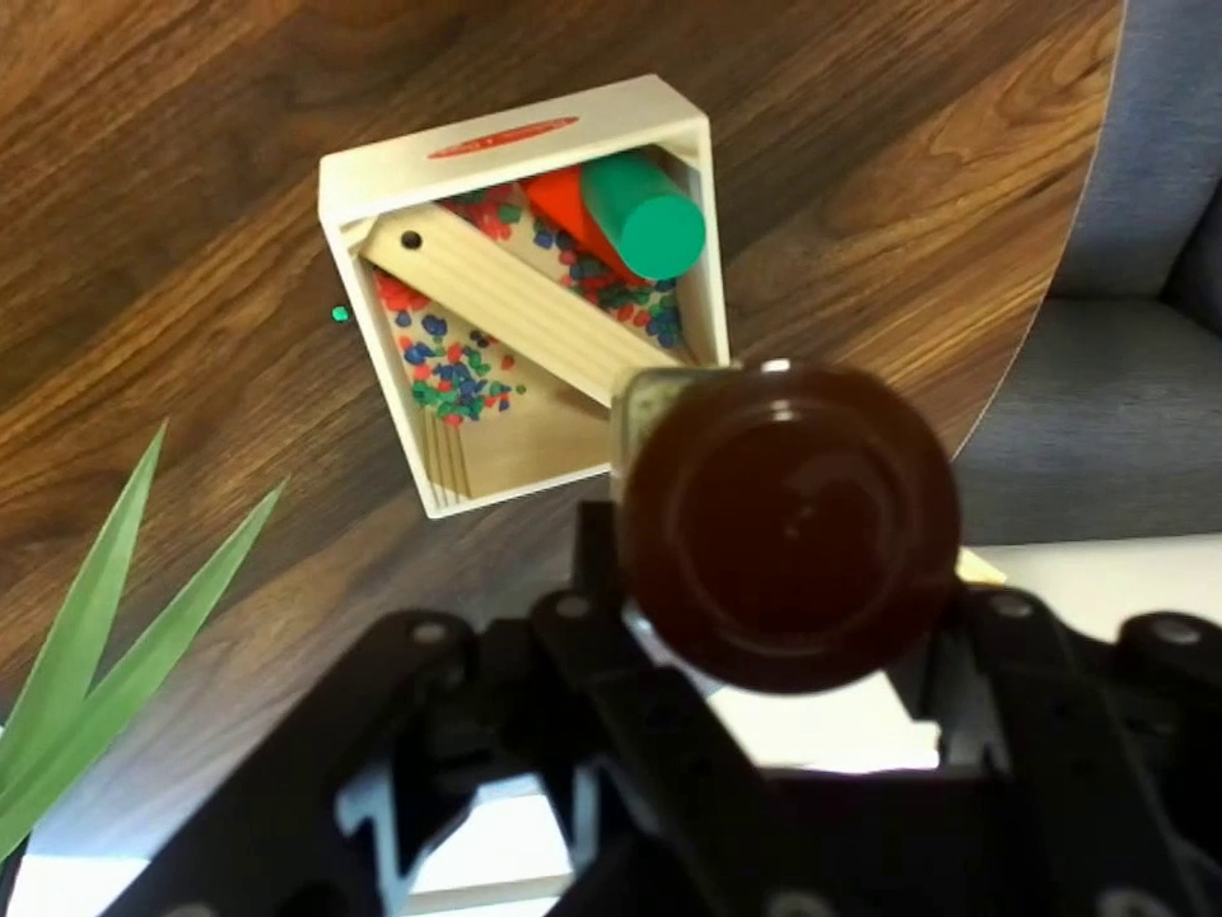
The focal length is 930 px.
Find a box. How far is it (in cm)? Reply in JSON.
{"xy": [502, 443], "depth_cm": 41.0}
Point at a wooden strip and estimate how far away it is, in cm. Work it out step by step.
Position in the image: (457, 265)
Opposite edges: (500, 337), (540, 273)
Apparent size = sqrt((540 - 500)^2 + (337 - 273)^2) = 75 px
Physical size ≈ 2.8 cm
Distance = focal length * physical size / apparent size = 930 * 2.8 / 75 = 34.7 cm
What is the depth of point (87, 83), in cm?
32.2
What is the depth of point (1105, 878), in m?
0.072
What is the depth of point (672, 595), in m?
0.126
